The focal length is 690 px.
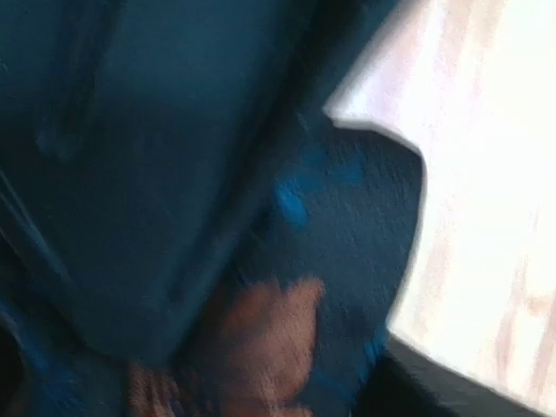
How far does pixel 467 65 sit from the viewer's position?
0.172 meters

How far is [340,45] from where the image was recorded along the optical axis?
6.3cm

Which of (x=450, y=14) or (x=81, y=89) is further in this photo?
(x=450, y=14)

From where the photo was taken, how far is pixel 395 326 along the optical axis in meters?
0.170

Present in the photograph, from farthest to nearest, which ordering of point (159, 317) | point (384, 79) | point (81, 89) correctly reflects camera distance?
1. point (384, 79)
2. point (159, 317)
3. point (81, 89)

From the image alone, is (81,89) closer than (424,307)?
Yes

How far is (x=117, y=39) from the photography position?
0.209 ft

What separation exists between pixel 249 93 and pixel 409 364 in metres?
0.062

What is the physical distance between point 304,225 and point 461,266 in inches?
3.41

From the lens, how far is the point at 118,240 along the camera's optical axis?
81 millimetres

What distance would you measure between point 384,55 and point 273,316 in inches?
3.48

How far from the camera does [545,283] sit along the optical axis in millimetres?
179

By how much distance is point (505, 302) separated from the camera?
17.7 cm

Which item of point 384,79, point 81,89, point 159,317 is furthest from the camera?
point 384,79

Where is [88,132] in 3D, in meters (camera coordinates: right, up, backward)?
(-0.020, 0.008, -0.071)

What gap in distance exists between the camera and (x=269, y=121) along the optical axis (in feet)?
0.236

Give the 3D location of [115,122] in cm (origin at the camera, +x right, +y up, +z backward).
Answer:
(-1.7, 0.9, -7.0)

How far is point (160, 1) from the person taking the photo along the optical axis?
6.2cm

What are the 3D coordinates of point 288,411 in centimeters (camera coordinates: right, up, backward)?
(0.1, -2.9, -10.1)

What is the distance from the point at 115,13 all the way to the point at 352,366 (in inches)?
2.54

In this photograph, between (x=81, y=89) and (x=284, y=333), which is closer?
(x=81, y=89)

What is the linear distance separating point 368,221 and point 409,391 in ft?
0.088

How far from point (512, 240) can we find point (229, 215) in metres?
0.114
